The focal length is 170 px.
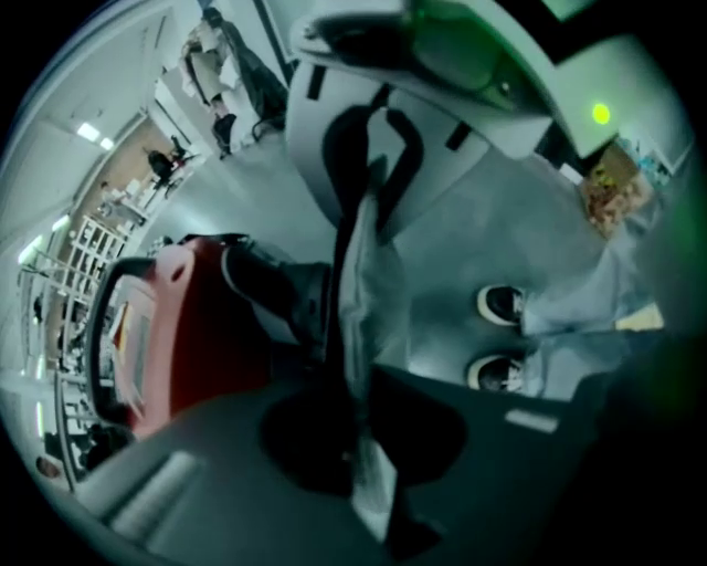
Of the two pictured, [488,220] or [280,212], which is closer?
[488,220]

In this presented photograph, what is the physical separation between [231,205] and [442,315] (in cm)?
123.0

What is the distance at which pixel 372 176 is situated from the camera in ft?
0.289

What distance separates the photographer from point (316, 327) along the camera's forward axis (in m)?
0.082

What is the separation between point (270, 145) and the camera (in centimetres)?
107.2

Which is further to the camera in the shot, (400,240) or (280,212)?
(280,212)

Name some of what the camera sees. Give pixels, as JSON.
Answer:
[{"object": "grey fabric dust bag", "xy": [370, 278]}, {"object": "red vacuum cleaner", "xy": [167, 333]}]

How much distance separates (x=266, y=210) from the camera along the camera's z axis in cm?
73.6

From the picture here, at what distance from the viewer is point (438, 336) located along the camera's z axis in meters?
0.412

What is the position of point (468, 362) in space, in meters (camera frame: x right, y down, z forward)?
(0.307, 0.212, 0.372)

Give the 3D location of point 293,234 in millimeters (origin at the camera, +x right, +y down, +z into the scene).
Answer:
(-250, -197, 643)

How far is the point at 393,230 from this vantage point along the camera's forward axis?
0.288 feet

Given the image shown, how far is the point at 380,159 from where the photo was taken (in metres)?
0.095

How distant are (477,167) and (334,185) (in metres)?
0.913

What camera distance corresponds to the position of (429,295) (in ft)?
1.487

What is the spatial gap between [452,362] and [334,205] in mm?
474

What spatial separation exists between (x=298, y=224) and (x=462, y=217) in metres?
0.636

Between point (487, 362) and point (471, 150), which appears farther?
point (487, 362)
